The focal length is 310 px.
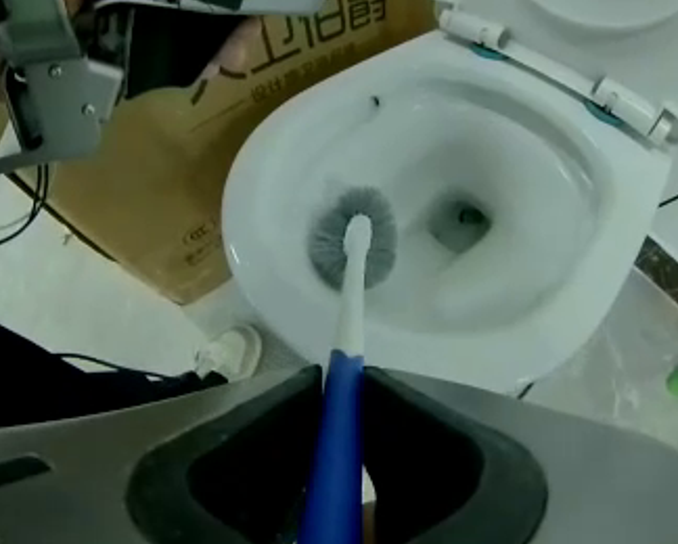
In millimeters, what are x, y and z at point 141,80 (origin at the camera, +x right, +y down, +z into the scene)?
(-107, -97, 133)

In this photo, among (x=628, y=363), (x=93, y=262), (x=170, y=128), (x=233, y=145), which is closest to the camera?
(x=170, y=128)

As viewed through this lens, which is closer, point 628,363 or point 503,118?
point 503,118

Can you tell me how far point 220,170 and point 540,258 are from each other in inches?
16.89

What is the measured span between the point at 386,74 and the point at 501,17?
0.506 ft

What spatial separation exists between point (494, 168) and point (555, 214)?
0.110 meters

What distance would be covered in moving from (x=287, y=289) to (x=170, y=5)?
0.171 m

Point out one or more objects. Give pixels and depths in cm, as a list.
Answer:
- white toilet bowl [277,137]: 27.8 cm

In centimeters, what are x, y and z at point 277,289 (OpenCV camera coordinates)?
(-4.1, 1.2, 21.3)

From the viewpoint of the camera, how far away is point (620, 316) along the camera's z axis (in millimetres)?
535

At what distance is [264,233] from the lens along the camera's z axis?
23.5 cm

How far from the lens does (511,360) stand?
0.580ft

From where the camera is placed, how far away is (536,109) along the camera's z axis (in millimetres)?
292

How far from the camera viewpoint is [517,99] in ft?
0.990

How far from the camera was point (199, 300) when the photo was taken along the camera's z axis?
2.055 feet

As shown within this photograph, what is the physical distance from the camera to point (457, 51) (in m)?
0.325

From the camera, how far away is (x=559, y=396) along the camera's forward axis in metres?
0.494

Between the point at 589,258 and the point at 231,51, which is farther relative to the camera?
the point at 589,258
